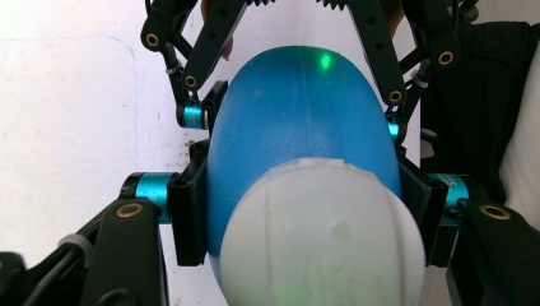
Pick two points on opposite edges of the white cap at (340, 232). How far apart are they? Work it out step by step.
Actual size ≈ 4.1 cm
Edge pixels: (226, 232), (418, 232)
Apparent size = 418 - 226 = 192 px
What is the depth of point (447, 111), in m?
0.392
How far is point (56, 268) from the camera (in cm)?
6.2
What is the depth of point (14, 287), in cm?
5.4
